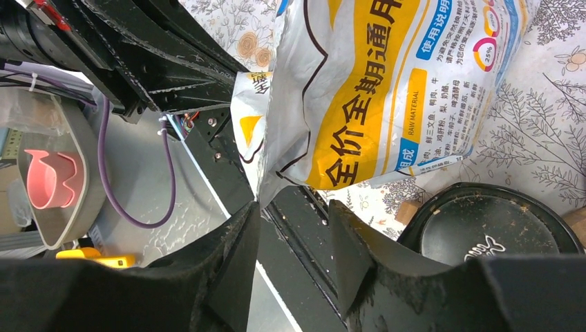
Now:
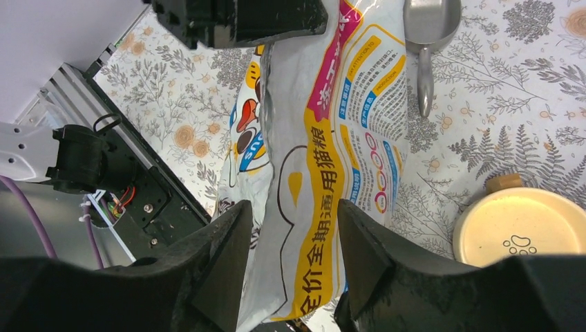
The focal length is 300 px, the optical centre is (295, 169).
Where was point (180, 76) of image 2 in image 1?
out of view
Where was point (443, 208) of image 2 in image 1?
[581, 125]
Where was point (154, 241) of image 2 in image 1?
[218, 155]
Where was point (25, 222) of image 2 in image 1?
[121, 135]
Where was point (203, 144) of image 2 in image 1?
[266, 52]
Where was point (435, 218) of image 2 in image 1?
[562, 138]
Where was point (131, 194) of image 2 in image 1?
[198, 109]
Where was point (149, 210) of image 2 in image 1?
[213, 124]
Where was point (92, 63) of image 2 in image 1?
out of view
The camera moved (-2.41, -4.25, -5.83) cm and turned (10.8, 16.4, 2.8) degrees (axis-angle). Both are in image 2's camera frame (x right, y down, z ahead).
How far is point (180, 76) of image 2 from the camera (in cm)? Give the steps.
Same point in image 1: out of view, so can't triangulate
Estimated depth ~ 52.7 cm
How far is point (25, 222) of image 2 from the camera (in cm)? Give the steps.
Same point in image 1: (121, 135)
Lens distortion: small
Without the rotation = (121, 135) rotated by (-10.8, -16.4, -2.8) degrees = (-21, 204)
Parallax in x = -21 - 25 = -46 px
Pixels from centre = -21 - 295 = -316 px
Depth = (focal length * move right - pixels from centre * move ahead) / parallax = (300 * (-2.41) - (-316) * (-5.83)) / (-46) = (-723 - 1842.28) / (-46) = -2565.28 / (-46) = 55.8 cm
